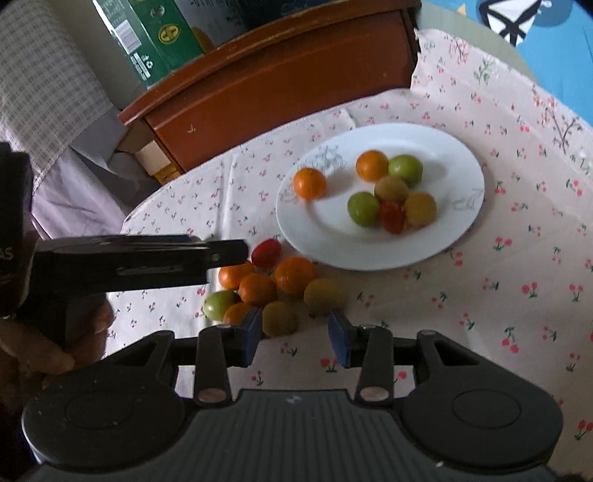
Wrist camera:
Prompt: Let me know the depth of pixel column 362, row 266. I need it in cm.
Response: 20.0 centimetres

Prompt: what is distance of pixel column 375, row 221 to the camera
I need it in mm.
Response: 218 millimetres

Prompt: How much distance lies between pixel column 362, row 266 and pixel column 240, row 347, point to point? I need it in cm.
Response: 13.1 centimetres

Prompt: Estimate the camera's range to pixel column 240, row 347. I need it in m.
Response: 0.092 metres

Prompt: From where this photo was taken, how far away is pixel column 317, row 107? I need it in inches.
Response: 15.6 inches

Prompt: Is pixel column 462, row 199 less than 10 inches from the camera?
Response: yes

